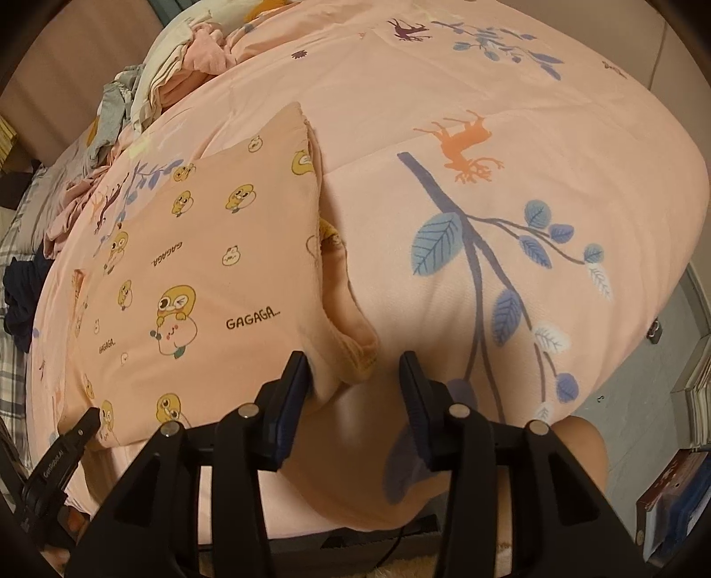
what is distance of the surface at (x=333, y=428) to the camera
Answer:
4.5 in
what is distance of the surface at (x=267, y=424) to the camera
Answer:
2.8 in
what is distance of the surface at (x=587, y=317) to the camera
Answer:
4.0 in
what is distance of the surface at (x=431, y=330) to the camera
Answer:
4.7 in
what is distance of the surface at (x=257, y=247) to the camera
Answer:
5.7 in
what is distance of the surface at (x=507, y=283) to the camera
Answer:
4.6 in
